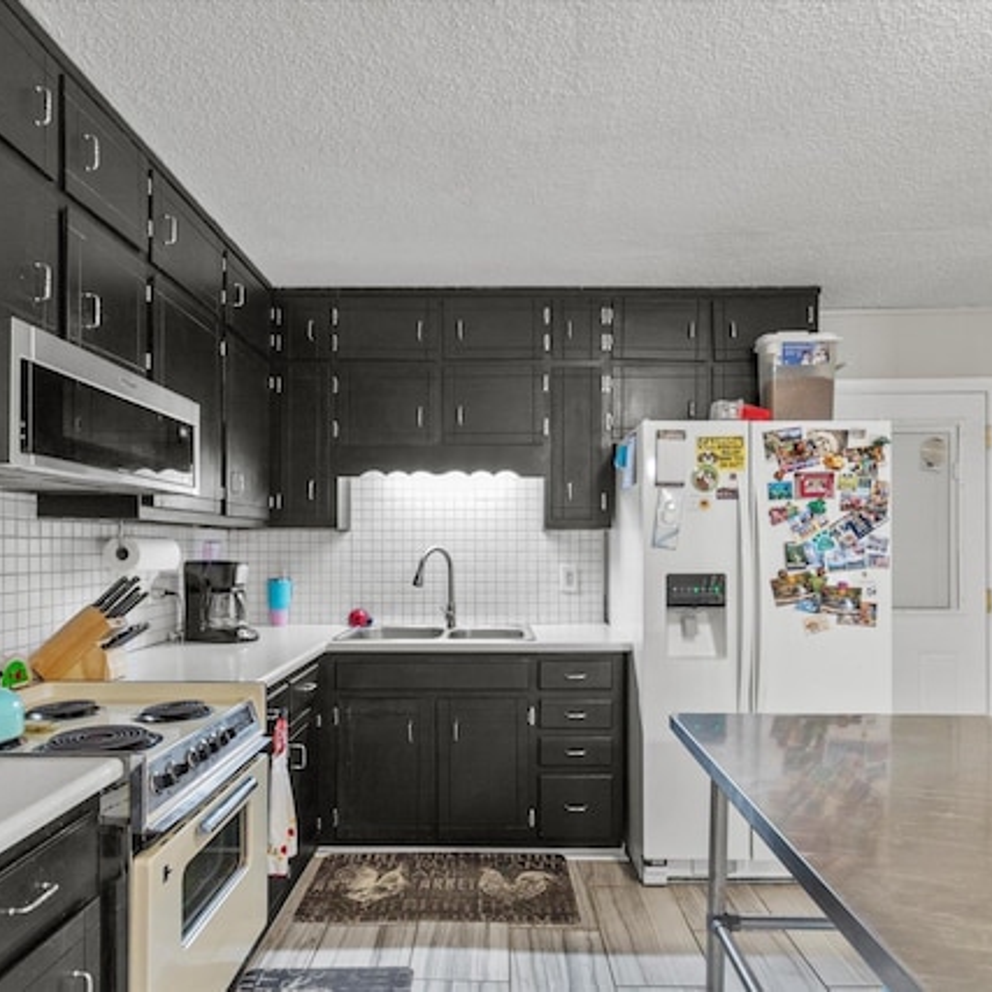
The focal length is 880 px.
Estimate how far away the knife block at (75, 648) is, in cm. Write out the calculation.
Opposite edges: (27, 660), (108, 660)
Real size ≈ 23.3 cm
Apparent size = 108 - 27 = 81 px
Depth = focal length · real size / apparent size = 880 · 23.3 / 81 = 253.1 cm
